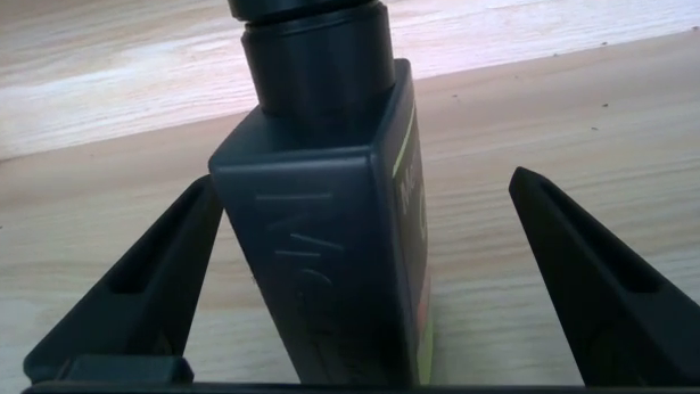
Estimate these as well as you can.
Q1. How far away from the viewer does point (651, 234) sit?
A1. 16.4cm

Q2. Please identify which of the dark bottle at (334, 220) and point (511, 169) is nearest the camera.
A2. the dark bottle at (334, 220)

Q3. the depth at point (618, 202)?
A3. 18.5cm

